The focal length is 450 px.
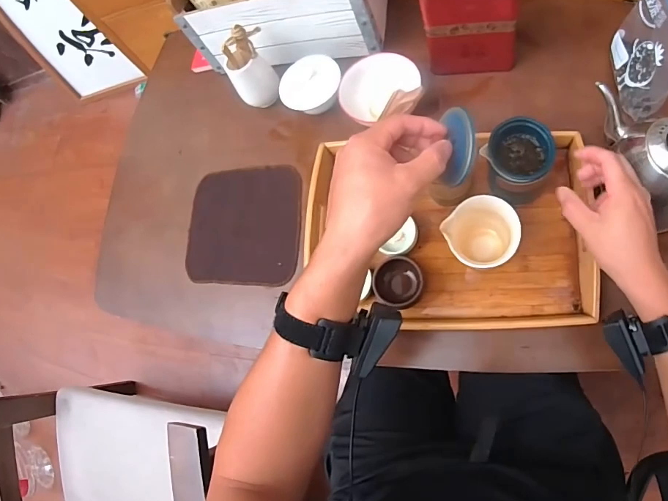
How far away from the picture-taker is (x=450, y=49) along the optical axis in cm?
56.9

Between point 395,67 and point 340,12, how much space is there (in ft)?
0.37

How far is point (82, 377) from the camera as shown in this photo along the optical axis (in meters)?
1.43

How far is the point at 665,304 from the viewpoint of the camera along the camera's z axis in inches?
12.63

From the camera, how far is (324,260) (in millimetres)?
354

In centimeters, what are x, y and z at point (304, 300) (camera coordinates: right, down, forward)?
(-2.4, 3.9, 36.0)

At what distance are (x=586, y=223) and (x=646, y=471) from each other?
0.40 metres

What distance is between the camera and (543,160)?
45.7 cm

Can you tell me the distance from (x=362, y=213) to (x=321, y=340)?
0.11 meters

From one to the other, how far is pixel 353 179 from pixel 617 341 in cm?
29.9

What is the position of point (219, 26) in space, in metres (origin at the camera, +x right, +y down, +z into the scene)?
(-0.188, -0.328, 0.611)

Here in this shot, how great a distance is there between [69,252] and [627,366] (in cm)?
187.9

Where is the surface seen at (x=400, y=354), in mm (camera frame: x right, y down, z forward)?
(86, 140, 596)

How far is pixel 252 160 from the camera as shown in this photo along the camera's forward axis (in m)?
0.68

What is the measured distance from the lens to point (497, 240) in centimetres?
52.1

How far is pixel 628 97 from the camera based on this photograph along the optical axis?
504 mm

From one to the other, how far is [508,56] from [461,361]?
428 millimetres

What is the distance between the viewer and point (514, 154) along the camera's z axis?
1.539 ft
